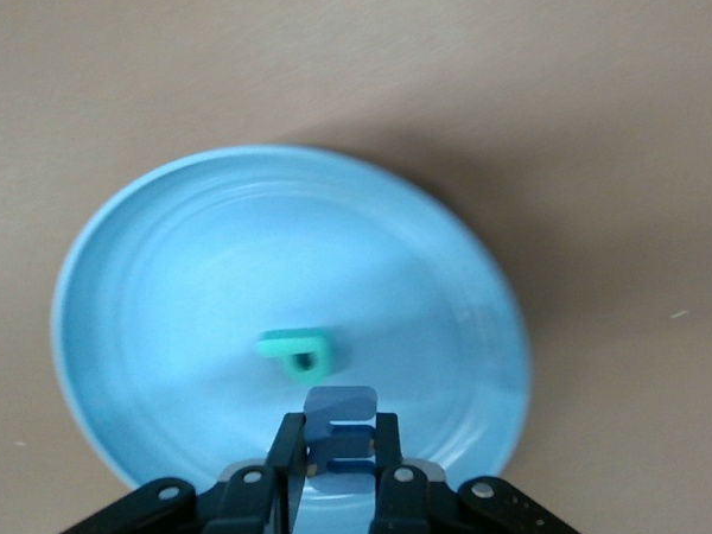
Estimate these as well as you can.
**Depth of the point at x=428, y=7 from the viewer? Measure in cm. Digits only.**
16.0

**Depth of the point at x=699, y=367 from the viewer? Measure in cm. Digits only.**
19.5

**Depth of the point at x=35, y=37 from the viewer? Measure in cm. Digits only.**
17.8

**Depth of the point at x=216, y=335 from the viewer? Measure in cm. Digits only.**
20.7

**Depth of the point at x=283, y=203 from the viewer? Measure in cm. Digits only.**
18.0

